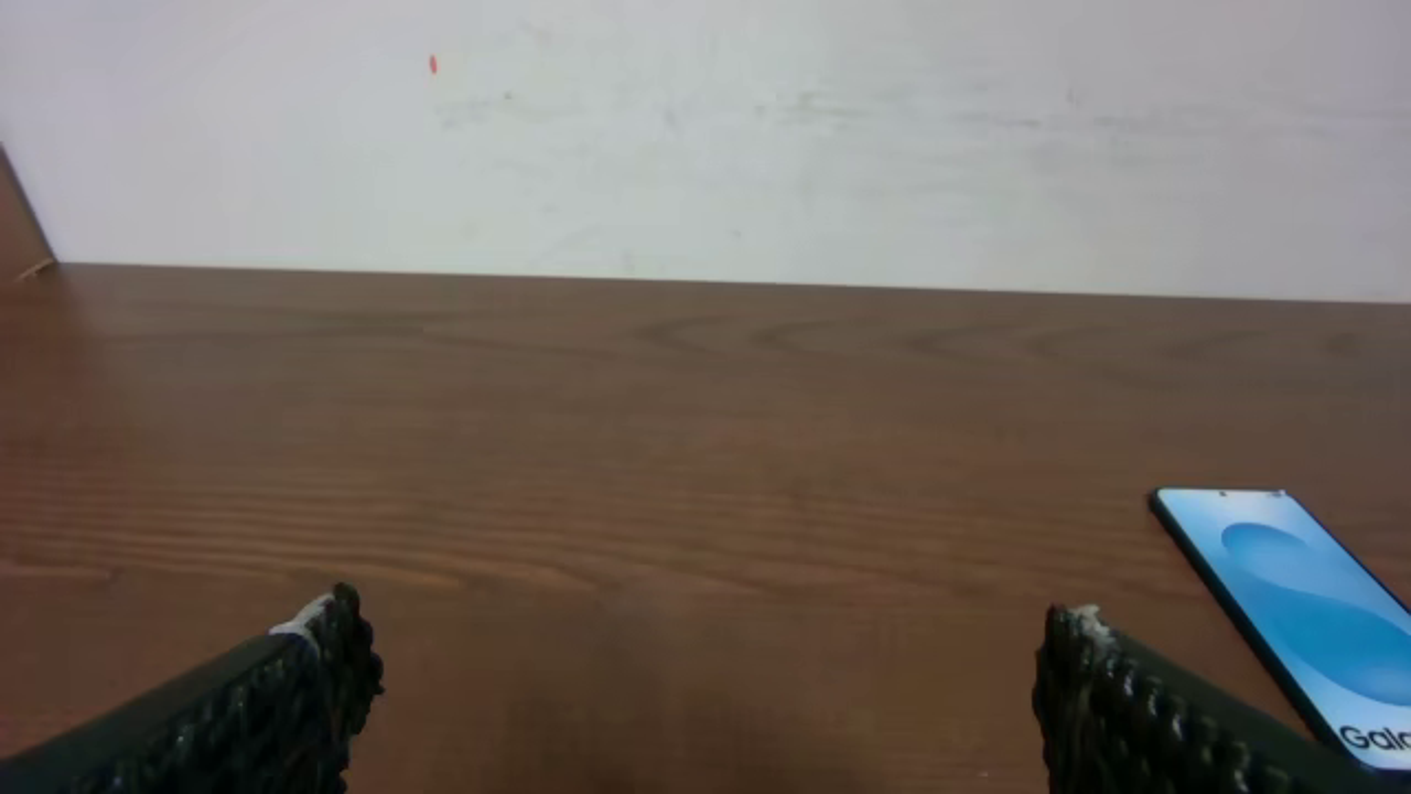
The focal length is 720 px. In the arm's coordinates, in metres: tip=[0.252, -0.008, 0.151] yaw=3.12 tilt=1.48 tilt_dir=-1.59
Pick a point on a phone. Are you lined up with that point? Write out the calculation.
Phone: at (1319, 616)
Going straight down, the gripper lands: below the picture
Error right in the picture ≈ 0.268 m
Error up in the picture ≈ 0.151 m
Picture right, in the arm's axes = (cos(yaw), sin(yaw)) = (cos(3.12), sin(3.12)) = (-1.000, 0.022)
Picture up, in the arm's axes = (-sin(yaw), cos(yaw)) = (-0.022, -1.000)
Move = error right × picture right + error up × picture up = 0.268 × (-1.000, 0.022) + 0.151 × (-0.022, -1.000) = (-0.271, -0.145) m
Target = tip + move = (0.252, -0.008) + (-0.271, -0.145) = (-0.019, -0.153) m
Distance to move = √((-0.271)² + (-0.145)²) = 0.307 m
Lined up (within 0.02 m)? 0.307 ≥ 0.02, so no
